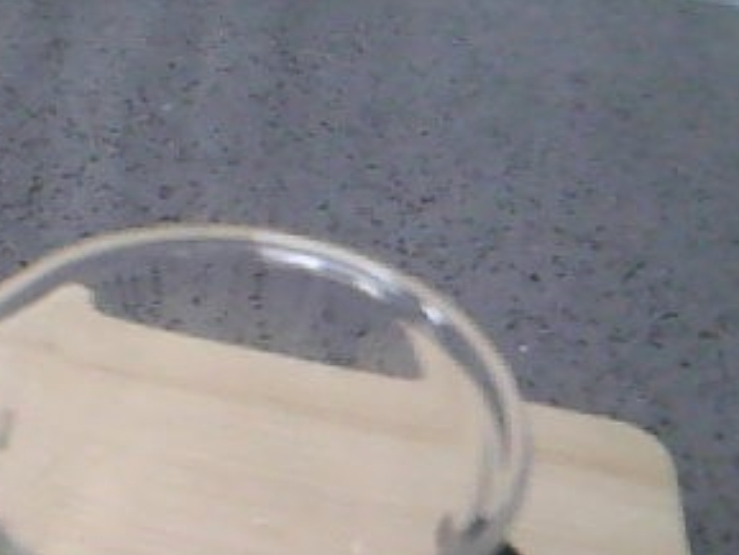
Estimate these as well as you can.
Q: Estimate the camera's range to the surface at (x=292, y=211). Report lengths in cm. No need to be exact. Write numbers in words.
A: Thirty centimetres
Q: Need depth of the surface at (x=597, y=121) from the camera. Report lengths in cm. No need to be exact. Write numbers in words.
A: Thirty-eight centimetres
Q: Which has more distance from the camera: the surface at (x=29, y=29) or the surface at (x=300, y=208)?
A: The surface at (x=29, y=29)
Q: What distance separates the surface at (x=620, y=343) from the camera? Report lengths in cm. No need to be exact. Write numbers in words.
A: Twenty-seven centimetres
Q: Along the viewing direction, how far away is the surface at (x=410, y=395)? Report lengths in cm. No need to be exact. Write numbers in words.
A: Twelve centimetres
